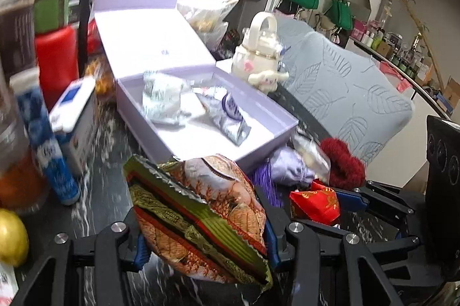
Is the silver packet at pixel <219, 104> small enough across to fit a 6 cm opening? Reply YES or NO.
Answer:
YES
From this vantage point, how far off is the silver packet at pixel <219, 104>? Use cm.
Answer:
31.3 cm.
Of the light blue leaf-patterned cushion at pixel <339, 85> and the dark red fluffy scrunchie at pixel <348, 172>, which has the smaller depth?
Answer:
The dark red fluffy scrunchie is closer.
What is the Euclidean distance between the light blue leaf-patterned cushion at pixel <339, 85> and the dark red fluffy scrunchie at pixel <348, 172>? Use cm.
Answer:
Around 38.1 cm.
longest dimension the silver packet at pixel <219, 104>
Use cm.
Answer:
About 10.7 cm, I think.
